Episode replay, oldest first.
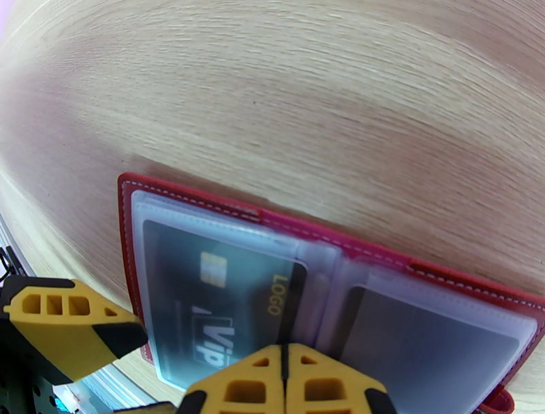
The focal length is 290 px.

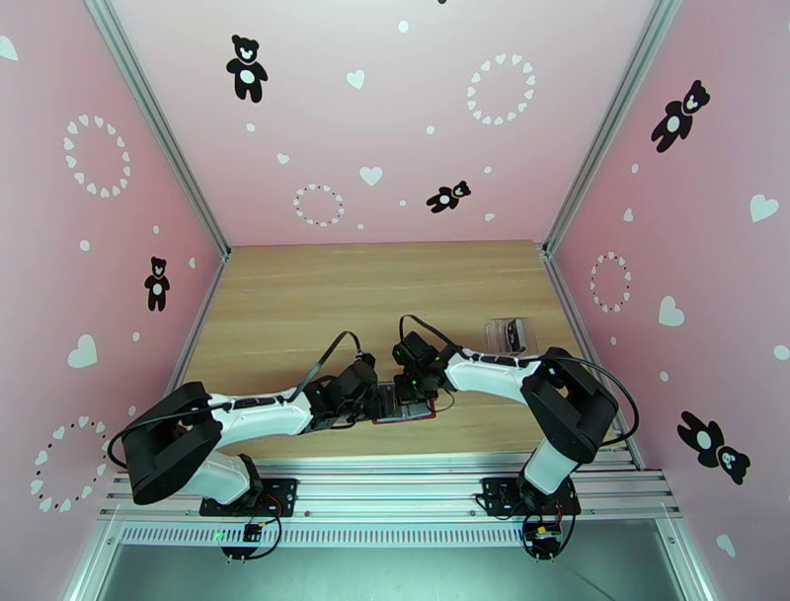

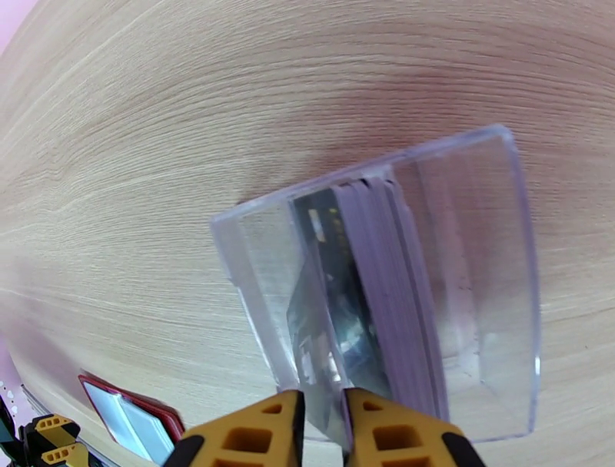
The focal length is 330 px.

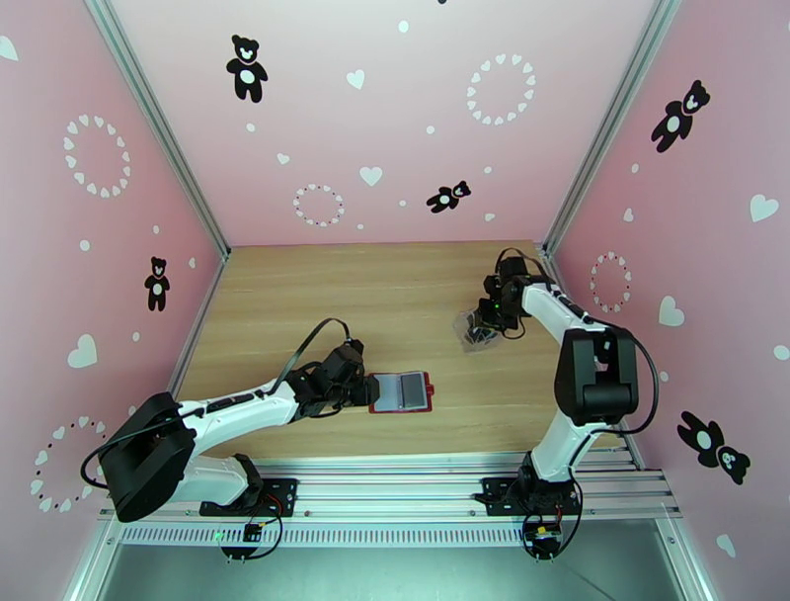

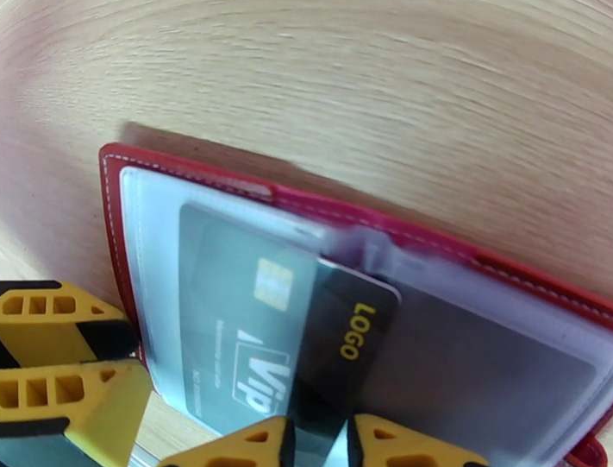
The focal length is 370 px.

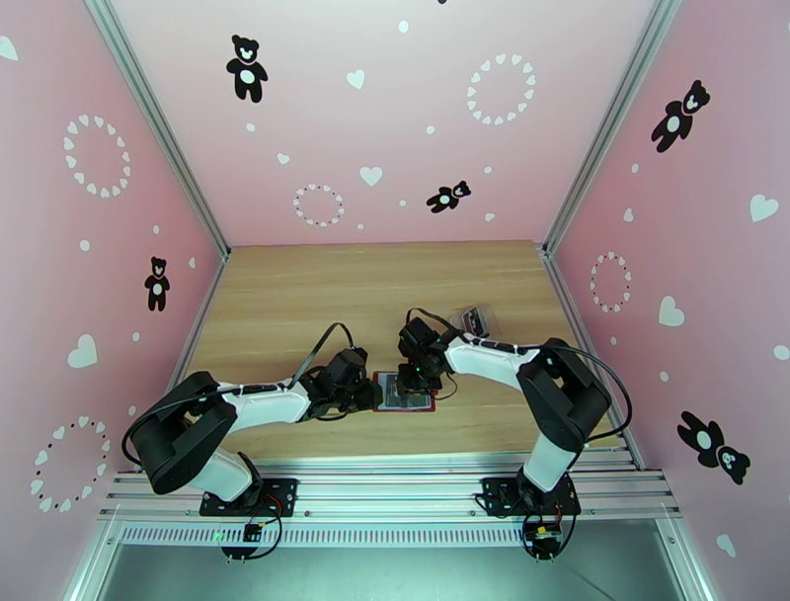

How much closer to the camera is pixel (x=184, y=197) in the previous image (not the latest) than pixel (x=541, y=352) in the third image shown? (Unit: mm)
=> 49 mm
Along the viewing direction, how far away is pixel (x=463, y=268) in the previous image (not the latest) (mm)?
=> 64 mm
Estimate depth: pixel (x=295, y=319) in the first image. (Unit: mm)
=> 83 mm
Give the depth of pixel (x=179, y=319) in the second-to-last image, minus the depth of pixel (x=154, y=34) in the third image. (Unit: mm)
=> -49 mm
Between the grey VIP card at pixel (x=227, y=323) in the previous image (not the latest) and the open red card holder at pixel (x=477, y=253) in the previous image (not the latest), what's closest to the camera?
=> the open red card holder
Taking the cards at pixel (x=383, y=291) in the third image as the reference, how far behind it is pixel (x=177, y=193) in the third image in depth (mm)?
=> 66 mm
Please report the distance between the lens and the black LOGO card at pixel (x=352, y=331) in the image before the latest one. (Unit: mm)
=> 77 mm
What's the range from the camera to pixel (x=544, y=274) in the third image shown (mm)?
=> 125 mm
